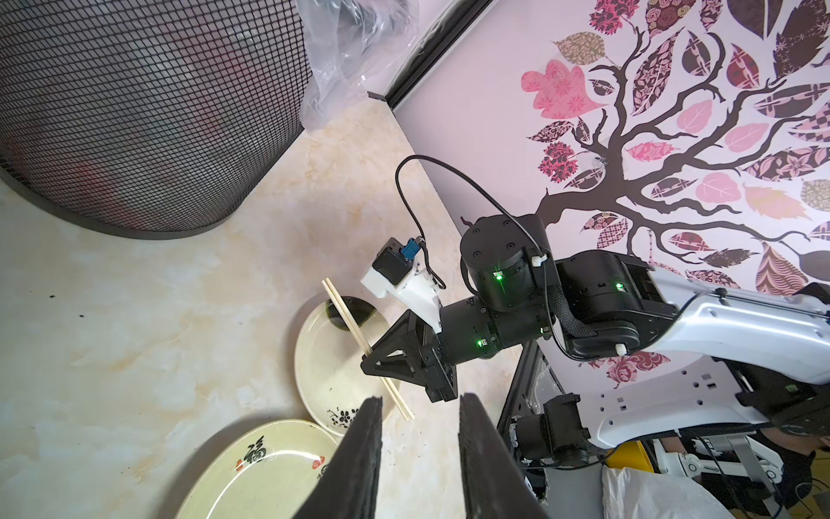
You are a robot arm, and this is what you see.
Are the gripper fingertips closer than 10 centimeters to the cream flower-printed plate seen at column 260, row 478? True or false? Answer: false
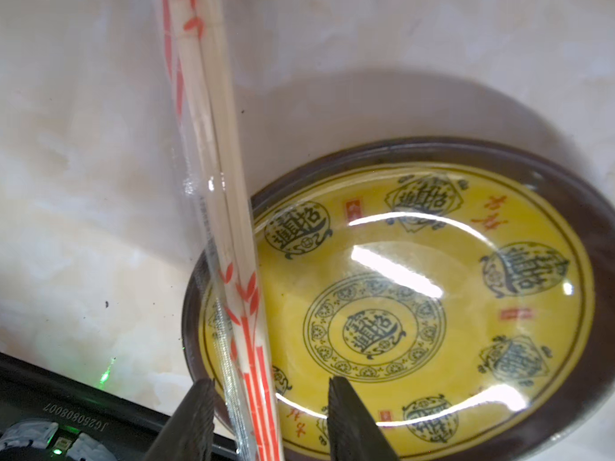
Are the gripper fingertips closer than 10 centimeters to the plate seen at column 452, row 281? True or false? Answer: true
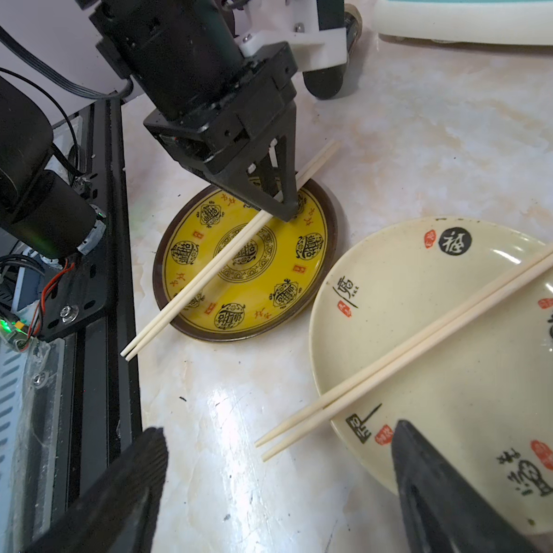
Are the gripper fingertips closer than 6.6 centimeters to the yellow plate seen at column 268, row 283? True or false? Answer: false
